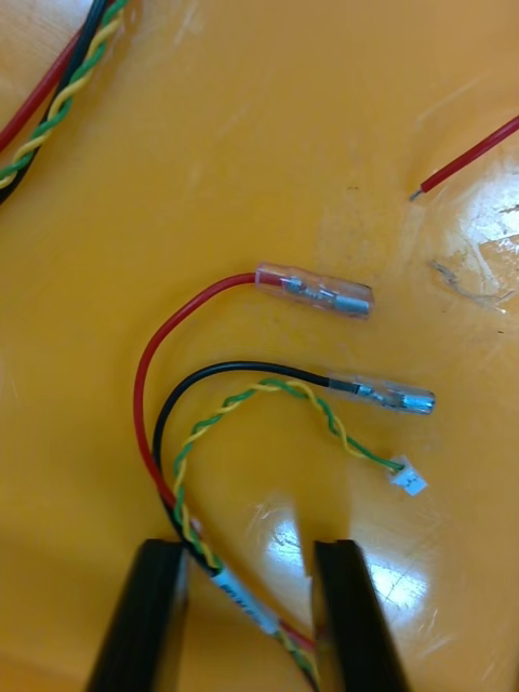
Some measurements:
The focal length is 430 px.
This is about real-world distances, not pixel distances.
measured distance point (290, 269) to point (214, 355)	2.3 cm
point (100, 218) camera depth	7.9 cm
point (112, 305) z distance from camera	8.4 cm
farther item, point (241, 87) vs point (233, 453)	Point (233, 453)
